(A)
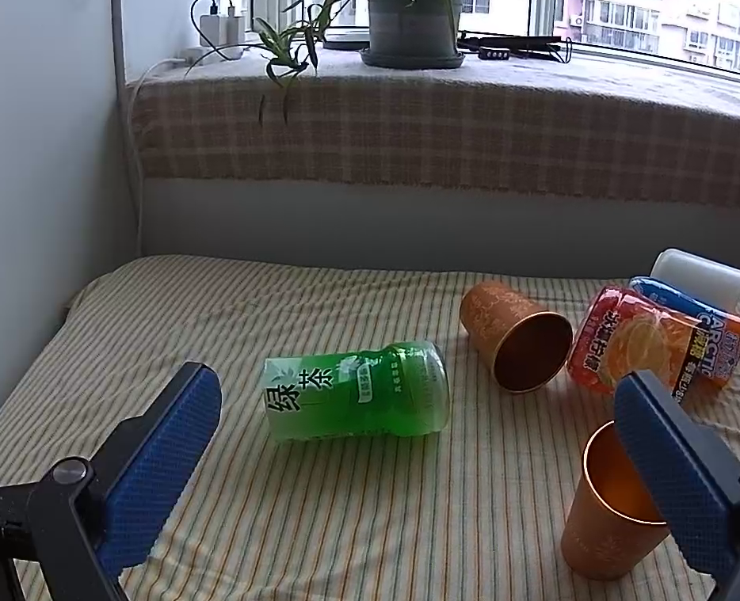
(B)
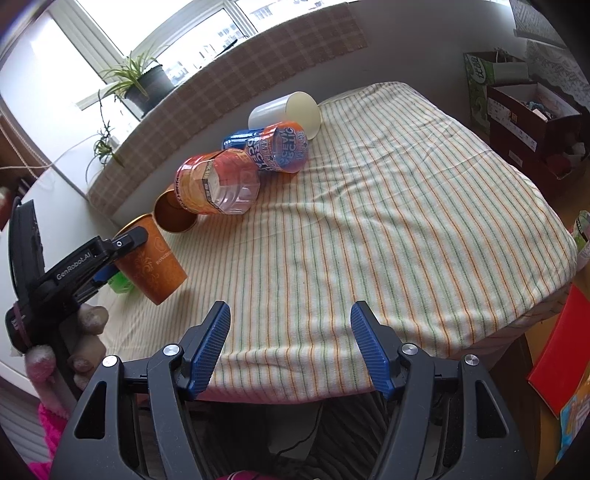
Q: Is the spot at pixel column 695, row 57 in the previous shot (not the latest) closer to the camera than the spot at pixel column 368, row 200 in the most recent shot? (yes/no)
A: No
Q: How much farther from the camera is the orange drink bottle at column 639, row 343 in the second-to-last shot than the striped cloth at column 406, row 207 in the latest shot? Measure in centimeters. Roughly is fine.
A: 14 cm
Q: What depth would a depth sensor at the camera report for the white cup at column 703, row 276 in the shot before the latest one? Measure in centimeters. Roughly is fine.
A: 38 cm
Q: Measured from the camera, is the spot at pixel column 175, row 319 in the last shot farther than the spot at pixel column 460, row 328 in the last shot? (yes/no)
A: Yes
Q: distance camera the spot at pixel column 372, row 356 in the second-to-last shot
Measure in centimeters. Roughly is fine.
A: 32 cm
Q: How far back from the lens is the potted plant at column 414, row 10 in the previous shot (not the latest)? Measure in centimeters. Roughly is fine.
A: 55 cm
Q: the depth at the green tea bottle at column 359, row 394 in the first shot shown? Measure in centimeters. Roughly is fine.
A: 31 cm
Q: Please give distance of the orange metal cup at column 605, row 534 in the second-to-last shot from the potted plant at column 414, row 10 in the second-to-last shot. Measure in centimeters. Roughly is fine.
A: 60 cm
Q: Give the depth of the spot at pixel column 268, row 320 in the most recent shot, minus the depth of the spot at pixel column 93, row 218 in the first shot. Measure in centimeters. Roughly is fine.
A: -37 cm
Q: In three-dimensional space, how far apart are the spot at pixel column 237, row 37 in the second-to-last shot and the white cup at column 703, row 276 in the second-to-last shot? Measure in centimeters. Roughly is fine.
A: 76 cm
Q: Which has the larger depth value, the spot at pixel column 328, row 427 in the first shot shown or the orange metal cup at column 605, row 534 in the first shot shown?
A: The spot at pixel column 328, row 427 in the first shot shown
